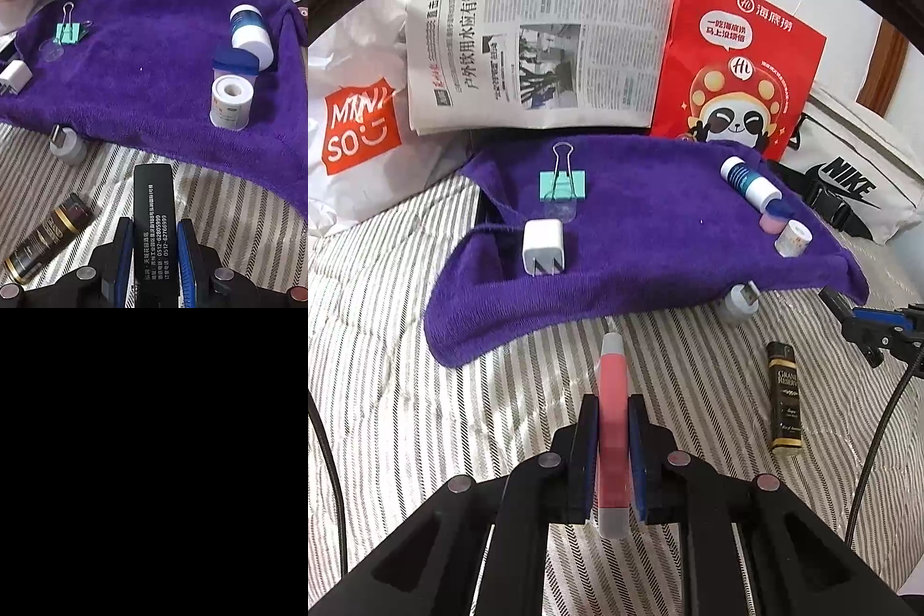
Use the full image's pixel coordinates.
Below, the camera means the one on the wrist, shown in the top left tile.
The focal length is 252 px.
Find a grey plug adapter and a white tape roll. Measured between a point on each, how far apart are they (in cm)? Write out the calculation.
Grey plug adapter: pixel (67, 147), depth ~ 17.2 cm
White tape roll: pixel (231, 102), depth ~ 15.5 cm
Difference in the image plane ~ 11.5 cm
Depth difference = 17.2 - 15.5 = 1.7 cm
Total distance = sqrt(difference in the image plane**2 + depth difference**2) = sqrt(11.5**2 + 1.7**2) = 11.6 cm
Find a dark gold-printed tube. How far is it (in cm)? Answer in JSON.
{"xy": [49, 237], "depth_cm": 15.3}
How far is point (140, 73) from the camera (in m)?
0.226
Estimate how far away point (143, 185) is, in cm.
12.8
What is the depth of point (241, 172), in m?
0.155
